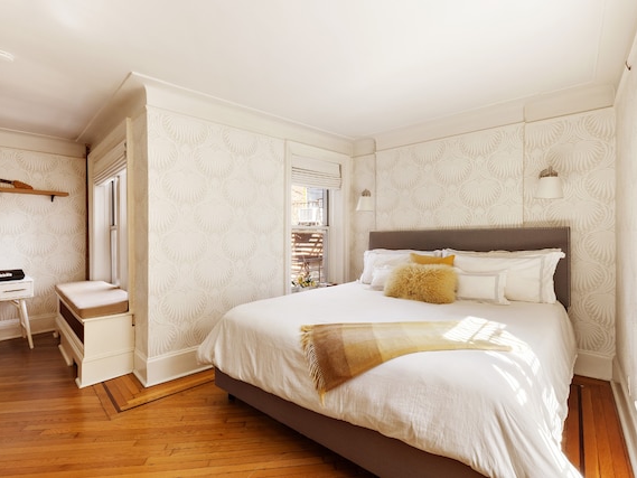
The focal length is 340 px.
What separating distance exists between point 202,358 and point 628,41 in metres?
3.34

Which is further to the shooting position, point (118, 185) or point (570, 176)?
point (118, 185)

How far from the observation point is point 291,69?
8.02 ft

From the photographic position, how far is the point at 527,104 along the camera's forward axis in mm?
3022

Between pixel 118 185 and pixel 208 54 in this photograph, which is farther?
pixel 118 185

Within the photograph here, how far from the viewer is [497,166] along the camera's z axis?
127 inches

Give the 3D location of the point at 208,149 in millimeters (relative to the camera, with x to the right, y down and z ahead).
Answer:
(-974, -796, 3036)

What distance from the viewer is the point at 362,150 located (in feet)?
14.2

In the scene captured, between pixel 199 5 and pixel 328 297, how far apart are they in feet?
6.78

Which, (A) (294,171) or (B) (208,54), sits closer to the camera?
(B) (208,54)

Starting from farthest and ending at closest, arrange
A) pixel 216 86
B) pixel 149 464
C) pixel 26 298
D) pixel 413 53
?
pixel 26 298 > pixel 216 86 > pixel 413 53 > pixel 149 464

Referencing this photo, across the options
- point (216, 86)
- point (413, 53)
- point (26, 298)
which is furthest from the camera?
point (26, 298)

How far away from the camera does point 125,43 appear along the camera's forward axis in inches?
82.0

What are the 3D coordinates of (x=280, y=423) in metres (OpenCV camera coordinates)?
(-0.24, 1.18, 2.19)

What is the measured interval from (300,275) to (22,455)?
9.12ft

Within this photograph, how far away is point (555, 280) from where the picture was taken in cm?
284

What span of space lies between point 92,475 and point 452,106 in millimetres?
3672

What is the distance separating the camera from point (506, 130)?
10.4 feet

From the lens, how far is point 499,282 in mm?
2584

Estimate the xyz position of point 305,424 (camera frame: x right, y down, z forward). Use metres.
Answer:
(-0.07, 1.01, 1.87)

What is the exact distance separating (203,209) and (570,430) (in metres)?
3.04

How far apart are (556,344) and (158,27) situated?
2.86m

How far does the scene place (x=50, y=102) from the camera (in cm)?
300
